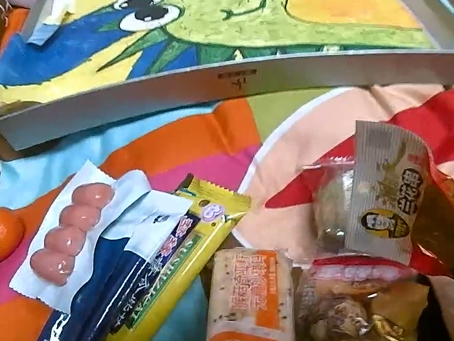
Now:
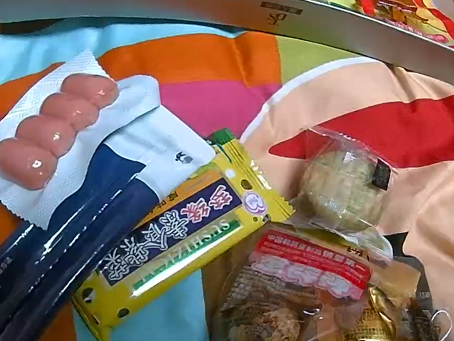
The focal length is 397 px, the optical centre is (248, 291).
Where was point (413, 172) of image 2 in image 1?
hidden
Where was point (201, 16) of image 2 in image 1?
[175, 103]
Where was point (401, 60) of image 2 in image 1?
[374, 79]
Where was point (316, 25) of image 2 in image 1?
[277, 77]
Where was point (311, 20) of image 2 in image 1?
[270, 74]
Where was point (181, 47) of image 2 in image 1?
[166, 135]
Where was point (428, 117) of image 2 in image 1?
[413, 127]
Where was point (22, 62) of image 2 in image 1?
[46, 178]
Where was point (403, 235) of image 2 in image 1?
hidden
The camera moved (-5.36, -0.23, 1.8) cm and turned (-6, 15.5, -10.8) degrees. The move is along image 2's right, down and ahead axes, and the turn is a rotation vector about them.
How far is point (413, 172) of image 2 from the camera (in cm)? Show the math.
Match in image 1: hidden, so can't triangulate
Depth ~ 22.8 cm
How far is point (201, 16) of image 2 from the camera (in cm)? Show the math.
Match in image 1: (175, 103)
Lens distortion: too large to triangulate
Depth ~ 18.5 cm
